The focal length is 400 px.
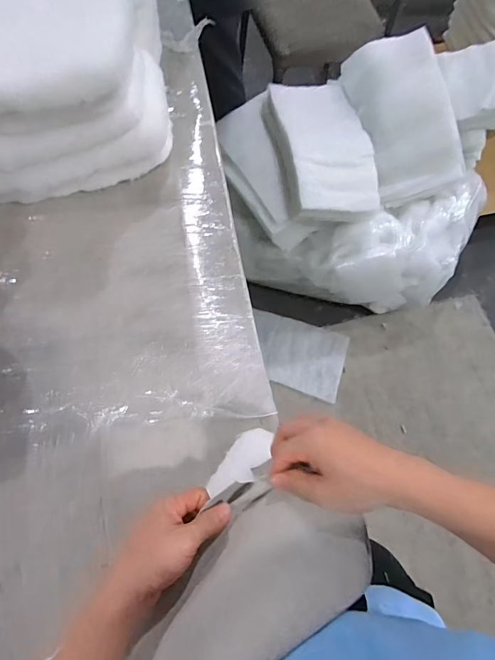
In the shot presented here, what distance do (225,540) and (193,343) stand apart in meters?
0.314

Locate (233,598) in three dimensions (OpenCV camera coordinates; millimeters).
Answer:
(-13, 245, 364)

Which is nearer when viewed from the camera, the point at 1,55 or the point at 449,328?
the point at 1,55

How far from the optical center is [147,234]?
74.0 centimetres

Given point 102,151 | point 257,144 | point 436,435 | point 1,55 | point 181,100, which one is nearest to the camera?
point 1,55

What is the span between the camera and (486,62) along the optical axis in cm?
115.0

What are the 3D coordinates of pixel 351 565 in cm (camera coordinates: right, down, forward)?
(9.9, 22.3, 37.8)

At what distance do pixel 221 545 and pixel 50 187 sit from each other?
637mm

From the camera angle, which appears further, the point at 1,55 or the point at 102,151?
the point at 102,151

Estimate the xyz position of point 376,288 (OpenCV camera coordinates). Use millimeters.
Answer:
(427, -138, 1322)

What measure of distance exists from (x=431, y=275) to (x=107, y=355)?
1148mm

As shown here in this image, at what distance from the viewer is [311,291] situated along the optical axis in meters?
1.428

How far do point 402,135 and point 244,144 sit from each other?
1.632 feet

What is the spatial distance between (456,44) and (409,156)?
1.038m

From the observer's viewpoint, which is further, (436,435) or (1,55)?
(436,435)

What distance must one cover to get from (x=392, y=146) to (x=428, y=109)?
137 mm

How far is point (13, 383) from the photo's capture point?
62.3cm

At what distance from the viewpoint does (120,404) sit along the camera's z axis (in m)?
0.622

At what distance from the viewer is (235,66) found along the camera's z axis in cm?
125.2

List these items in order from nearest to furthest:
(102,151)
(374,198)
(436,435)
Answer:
(102,151) < (374,198) < (436,435)

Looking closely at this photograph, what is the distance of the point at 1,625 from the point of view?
20.11 inches

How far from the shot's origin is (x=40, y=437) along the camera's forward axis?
1.978ft

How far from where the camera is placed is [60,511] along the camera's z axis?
56.6 centimetres
